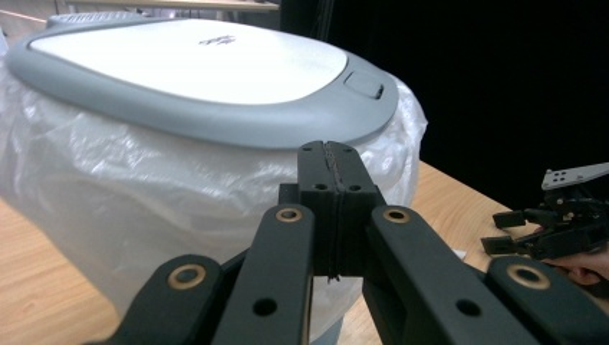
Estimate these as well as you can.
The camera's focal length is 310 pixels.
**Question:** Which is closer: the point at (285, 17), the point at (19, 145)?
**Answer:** The point at (19, 145).

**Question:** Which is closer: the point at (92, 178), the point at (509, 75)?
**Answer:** The point at (92, 178).

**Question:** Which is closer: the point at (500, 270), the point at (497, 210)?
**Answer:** The point at (500, 270).

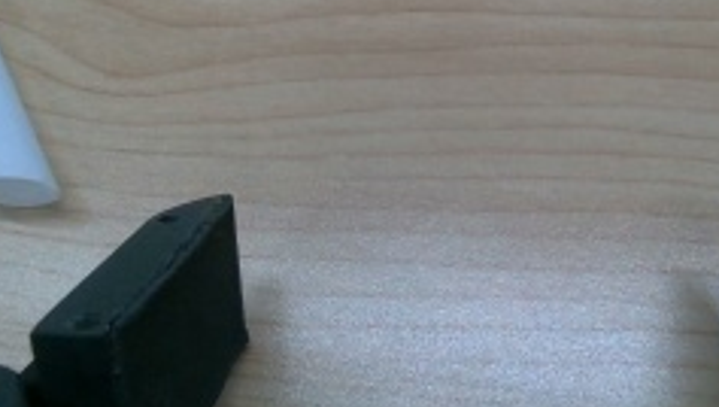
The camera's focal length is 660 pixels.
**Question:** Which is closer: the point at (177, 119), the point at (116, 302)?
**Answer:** The point at (116, 302).

